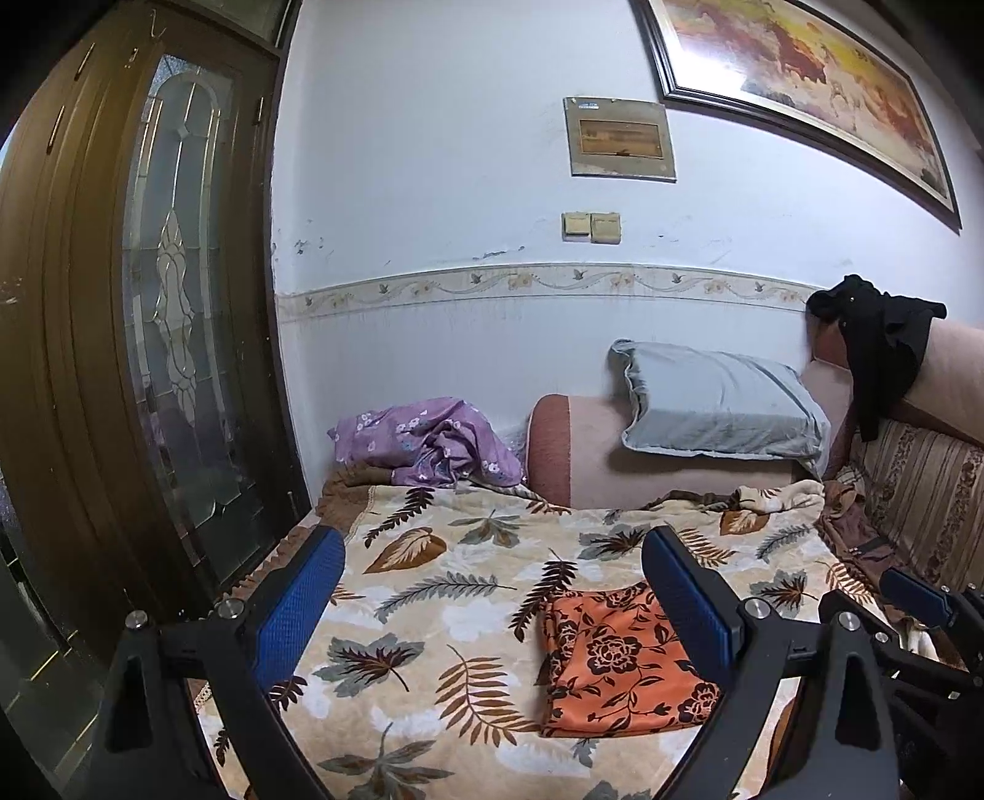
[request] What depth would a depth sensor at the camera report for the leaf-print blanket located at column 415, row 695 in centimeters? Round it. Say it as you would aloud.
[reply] Forty centimetres
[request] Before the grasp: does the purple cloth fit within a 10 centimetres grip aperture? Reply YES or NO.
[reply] NO
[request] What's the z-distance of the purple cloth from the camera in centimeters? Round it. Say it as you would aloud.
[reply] Ninety-two centimetres
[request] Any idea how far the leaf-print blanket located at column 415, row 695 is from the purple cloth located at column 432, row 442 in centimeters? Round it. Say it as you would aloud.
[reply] Sixty-one centimetres
